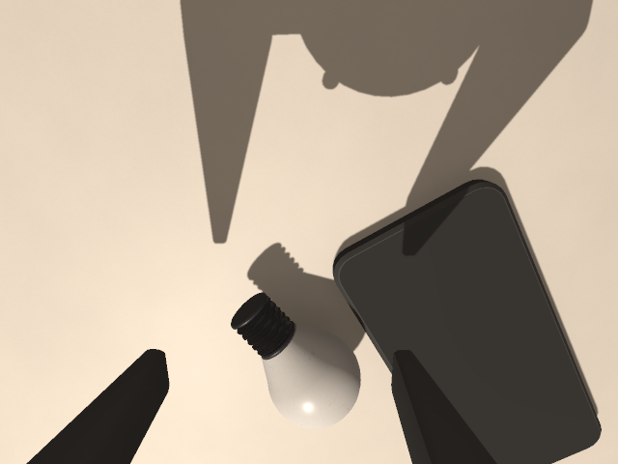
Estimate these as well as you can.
camera range to the phone at <473, 322> (mm) ... 148
camera depth of the bulb at <300, 364> (mm) ... 127
camera range to the spot at pixel <240, 74> (mm) ... 124
the spot at pixel <68, 363> camera depth (mm) ... 157
sensor-to-spot at pixel <265, 191> distance (mm) ... 137
camera range to the spot at pixel <607, 455> (mm) ... 185
further back: the spot at pixel <378, 390> or the spot at pixel <355, 67> ... spot at pixel <378, 390>
